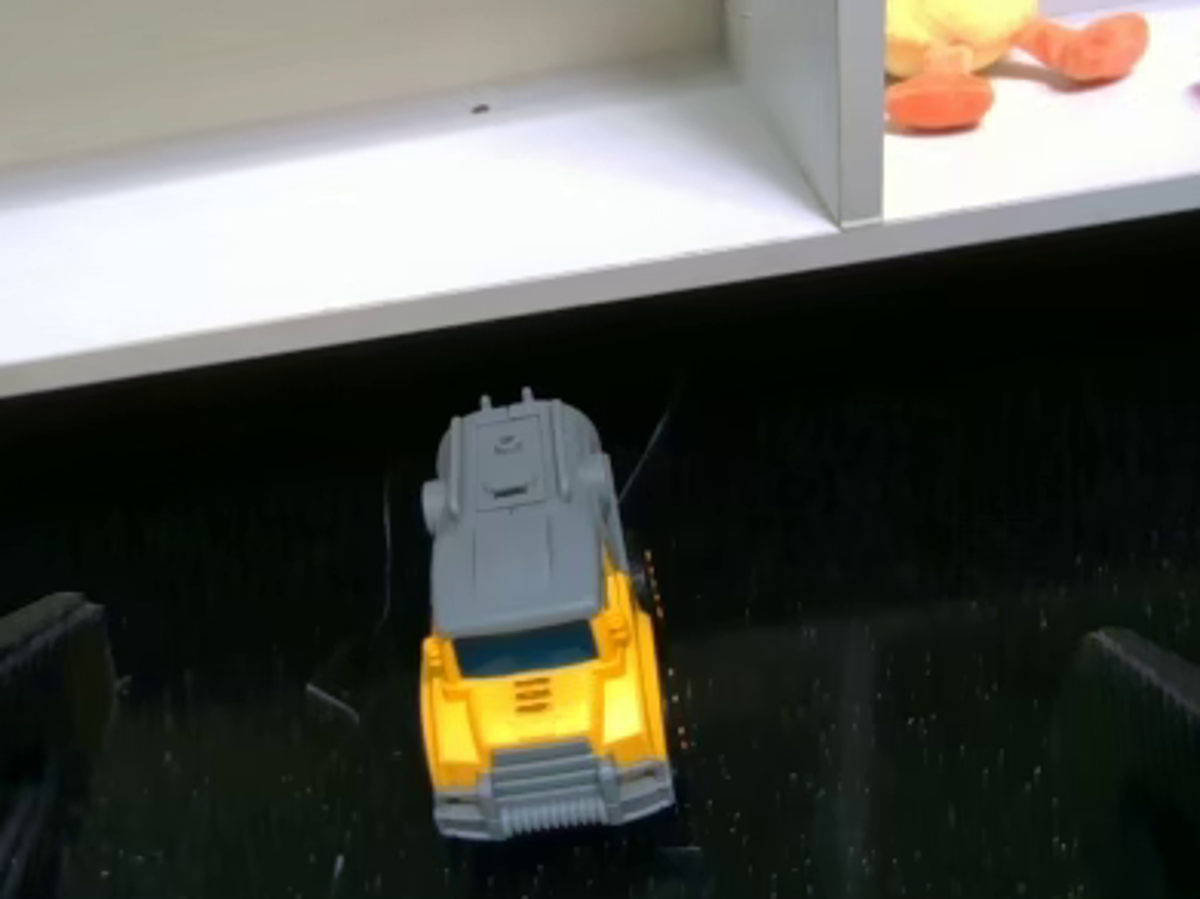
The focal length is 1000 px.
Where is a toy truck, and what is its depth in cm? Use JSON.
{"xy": [541, 642], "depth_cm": 22.6}
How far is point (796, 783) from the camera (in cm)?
24.8
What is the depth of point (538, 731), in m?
0.220
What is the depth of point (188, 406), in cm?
45.7
